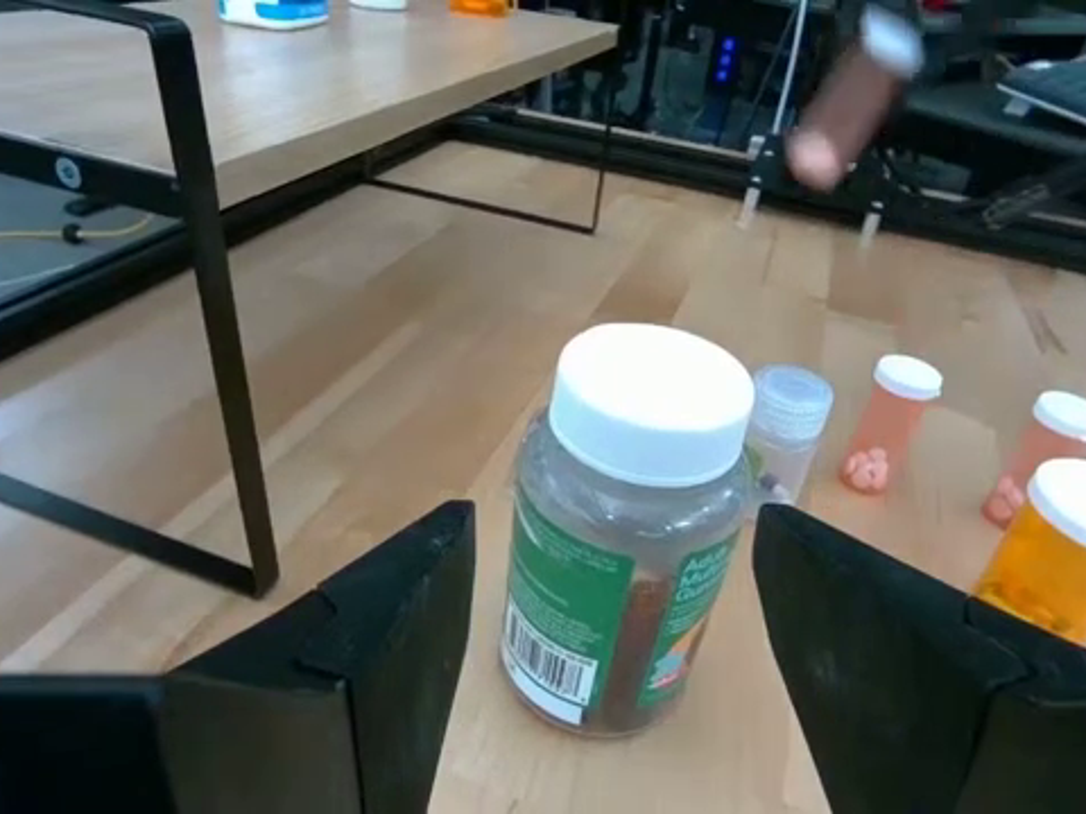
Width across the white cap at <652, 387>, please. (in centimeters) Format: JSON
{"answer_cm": 4.6}
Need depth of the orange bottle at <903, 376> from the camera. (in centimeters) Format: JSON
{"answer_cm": 30.7}
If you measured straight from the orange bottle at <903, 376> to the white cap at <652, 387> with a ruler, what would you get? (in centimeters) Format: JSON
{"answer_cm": 17.9}
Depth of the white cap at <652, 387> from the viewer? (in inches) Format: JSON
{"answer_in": 7.0}
